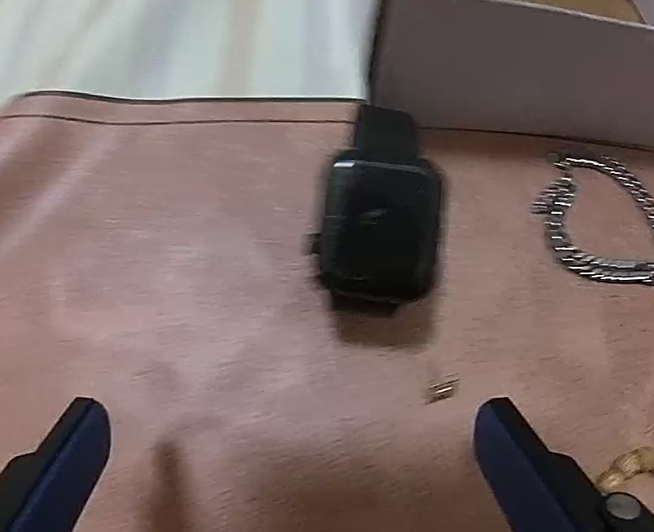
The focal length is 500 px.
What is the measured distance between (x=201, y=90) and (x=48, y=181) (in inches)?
2.84

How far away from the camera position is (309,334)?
16.2 centimetres

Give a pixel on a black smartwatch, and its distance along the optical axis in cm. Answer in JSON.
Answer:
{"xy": [380, 217], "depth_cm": 12.7}

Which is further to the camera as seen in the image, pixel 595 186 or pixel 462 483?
pixel 595 186

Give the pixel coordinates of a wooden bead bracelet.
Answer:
(648,479)

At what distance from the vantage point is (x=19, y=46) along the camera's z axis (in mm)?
201

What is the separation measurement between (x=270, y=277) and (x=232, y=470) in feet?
0.213

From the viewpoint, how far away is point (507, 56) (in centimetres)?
14.6

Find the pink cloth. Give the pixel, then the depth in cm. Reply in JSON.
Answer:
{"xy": [164, 328], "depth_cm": 16.0}

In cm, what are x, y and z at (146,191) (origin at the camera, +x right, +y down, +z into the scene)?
(-6.7, -2.8, 17.6)

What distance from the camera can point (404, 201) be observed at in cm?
12.7

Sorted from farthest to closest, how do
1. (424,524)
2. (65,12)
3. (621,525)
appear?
(65,12) > (424,524) > (621,525)

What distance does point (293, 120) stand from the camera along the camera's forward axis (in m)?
0.189

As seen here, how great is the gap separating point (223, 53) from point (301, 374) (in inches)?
5.41

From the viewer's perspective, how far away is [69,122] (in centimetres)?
17.9

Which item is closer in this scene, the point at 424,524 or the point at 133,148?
the point at 424,524

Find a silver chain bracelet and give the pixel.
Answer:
[607, 222]

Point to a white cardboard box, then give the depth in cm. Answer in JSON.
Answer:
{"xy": [572, 83], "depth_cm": 15.7}

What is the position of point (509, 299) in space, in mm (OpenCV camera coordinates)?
(65, 12, 169)

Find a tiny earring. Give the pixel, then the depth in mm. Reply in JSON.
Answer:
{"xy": [442, 390], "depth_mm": 157}

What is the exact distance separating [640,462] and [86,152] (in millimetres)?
243

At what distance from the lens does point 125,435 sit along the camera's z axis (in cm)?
14.7

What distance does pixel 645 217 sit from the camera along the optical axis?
18.3cm
